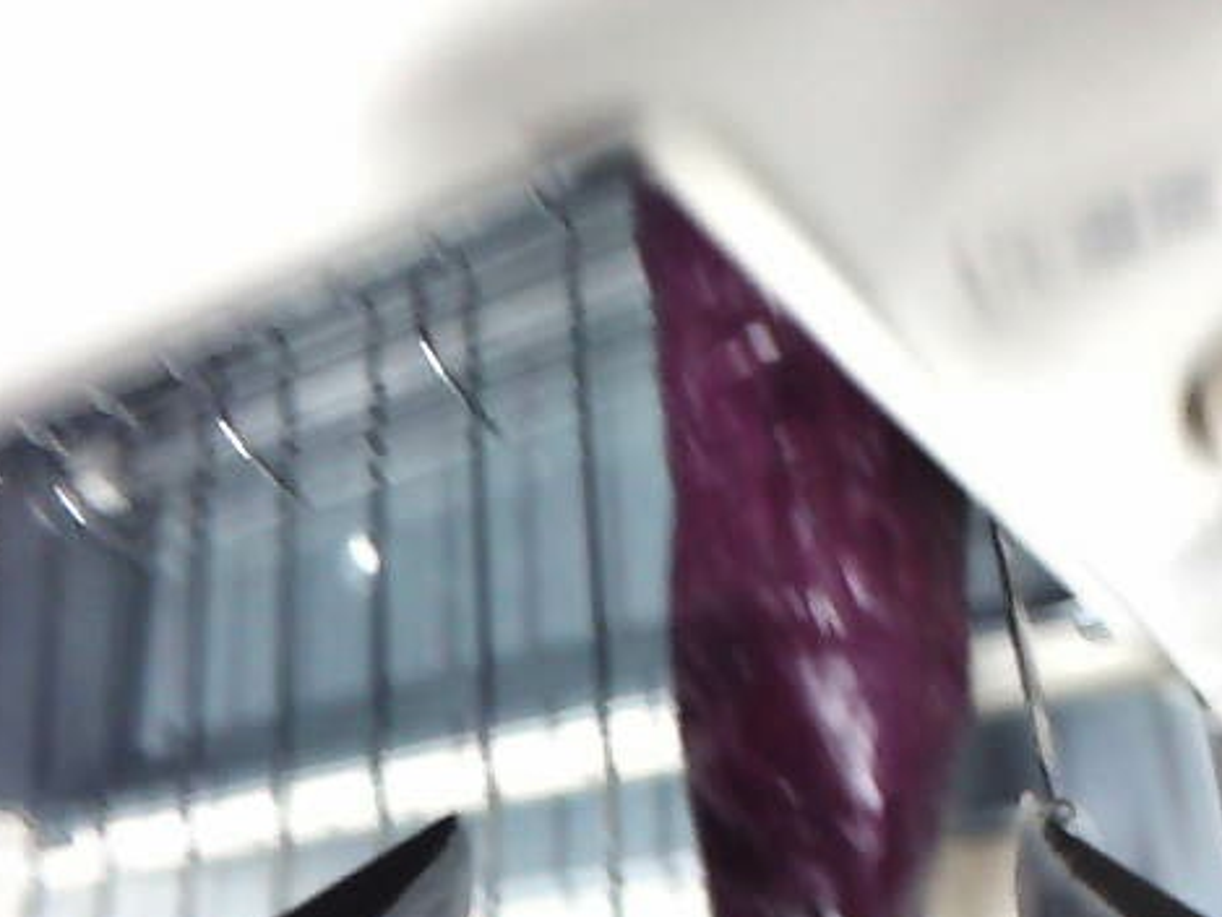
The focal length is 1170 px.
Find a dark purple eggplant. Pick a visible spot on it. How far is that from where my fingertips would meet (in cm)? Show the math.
Where the fingertips would meet: at (751, 845), depth ≈ 13.4 cm
Dark purple eggplant: at (816, 595), depth ≈ 12.8 cm
Ahead = object depth - fingertip depth = 12.8 - 13.4 = -0.6 cm
Right of the fingertips ≈ 0.7 cm
Down from the fingertips ≈ -2.9 cm
Straight-line distance = sqrt(ahead^2 + right^2 + down^2) = sqrt((-0.6)^2 + 0.7^2 + (-2.9)^2) = 3.0 cm
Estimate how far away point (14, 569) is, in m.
0.301
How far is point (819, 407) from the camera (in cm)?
13.1
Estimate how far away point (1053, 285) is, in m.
0.066
